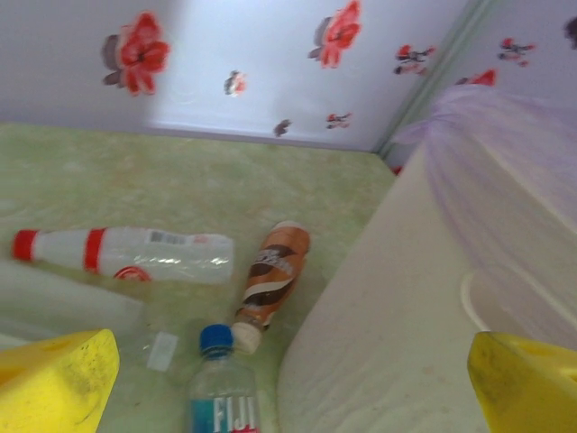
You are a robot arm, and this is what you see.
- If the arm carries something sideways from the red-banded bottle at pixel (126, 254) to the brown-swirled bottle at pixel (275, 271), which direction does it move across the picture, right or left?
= right
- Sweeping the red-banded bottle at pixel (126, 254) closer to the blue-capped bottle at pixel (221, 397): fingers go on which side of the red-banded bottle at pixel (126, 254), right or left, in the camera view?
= left
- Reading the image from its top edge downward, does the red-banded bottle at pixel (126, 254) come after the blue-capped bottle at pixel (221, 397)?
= no
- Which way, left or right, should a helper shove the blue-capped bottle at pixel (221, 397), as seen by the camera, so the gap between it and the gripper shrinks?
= right
